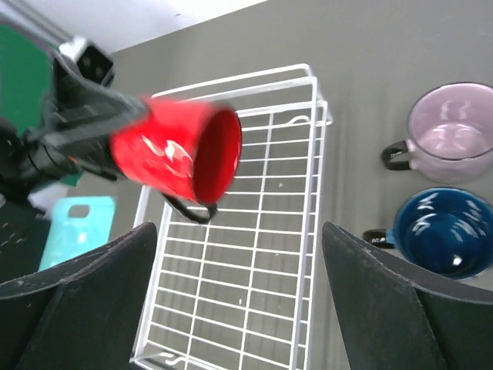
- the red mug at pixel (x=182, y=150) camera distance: 22.4 cm
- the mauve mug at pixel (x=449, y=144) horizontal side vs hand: right
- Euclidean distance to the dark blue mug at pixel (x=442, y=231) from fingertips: 30.6 cm
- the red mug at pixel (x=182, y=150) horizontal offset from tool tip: 4.4 cm to the left
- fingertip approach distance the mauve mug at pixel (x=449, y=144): 20.3 cm
